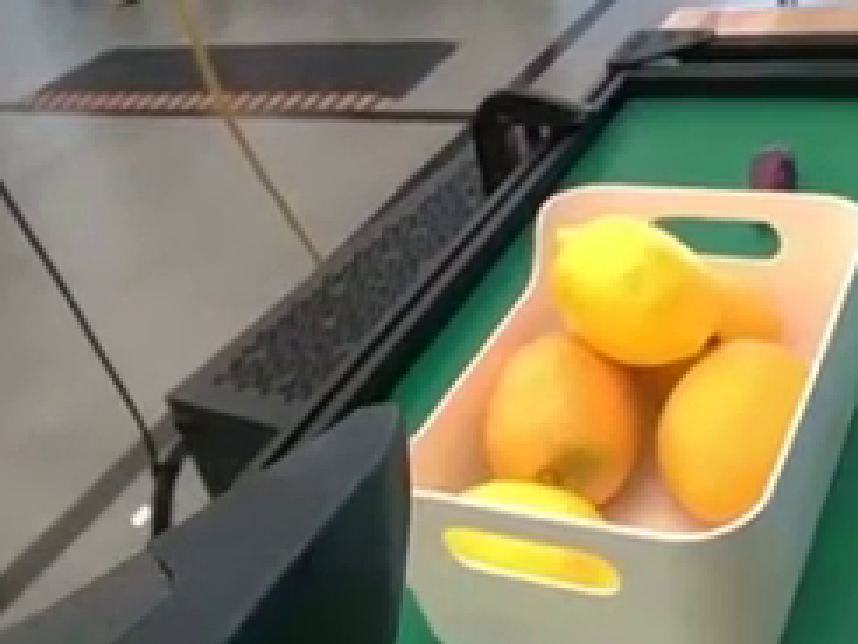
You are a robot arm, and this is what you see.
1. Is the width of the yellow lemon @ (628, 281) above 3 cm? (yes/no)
yes
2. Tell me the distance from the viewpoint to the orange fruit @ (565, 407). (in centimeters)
40.6 cm
